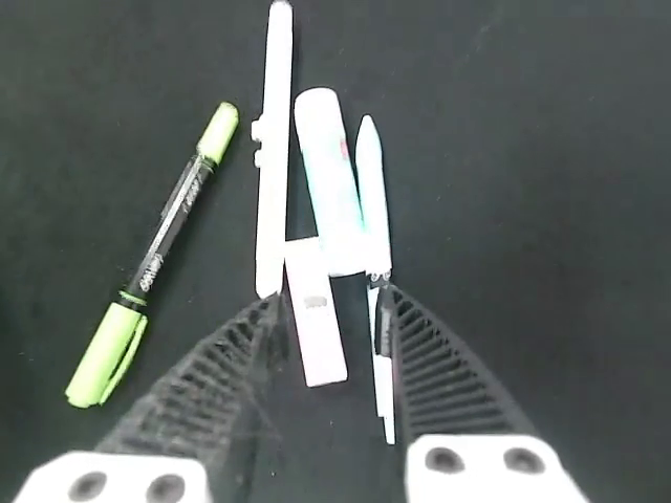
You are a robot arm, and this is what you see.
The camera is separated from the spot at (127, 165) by 8.8 inches.
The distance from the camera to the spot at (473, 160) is 9.6 inches.
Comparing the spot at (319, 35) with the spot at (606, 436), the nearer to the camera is the spot at (606, 436).
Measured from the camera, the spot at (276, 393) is 8.1 inches away.
